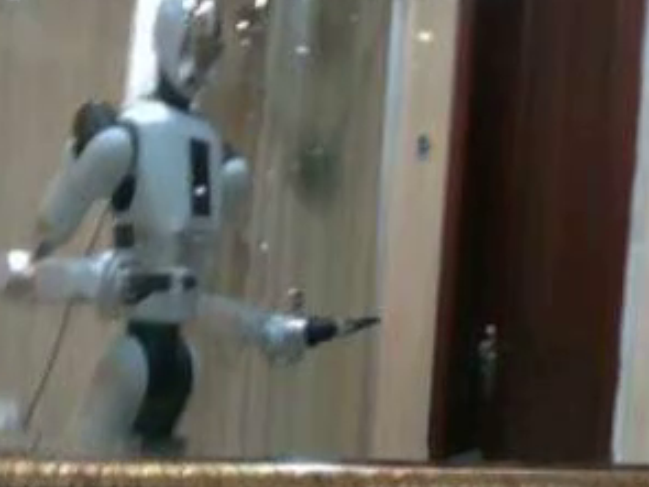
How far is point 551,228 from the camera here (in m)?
1.495

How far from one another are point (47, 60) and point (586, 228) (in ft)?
3.483

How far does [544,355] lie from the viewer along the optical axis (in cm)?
144.8

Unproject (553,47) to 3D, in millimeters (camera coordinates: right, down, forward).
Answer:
(457, -292, 1410)

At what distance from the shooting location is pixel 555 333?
1.440 meters

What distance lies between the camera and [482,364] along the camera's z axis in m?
1.591

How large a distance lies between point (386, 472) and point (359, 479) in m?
0.030

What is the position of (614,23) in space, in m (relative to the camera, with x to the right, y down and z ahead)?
(0.577, -0.327, 1.392)

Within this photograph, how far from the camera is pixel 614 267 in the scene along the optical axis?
1.312m

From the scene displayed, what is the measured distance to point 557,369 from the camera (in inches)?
55.56

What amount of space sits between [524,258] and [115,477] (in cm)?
104.4

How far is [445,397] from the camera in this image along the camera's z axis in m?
1.758

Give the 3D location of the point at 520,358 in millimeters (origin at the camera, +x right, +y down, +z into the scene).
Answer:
(419, 184, 1500)

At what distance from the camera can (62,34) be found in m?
0.712

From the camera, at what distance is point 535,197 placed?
4.844 feet
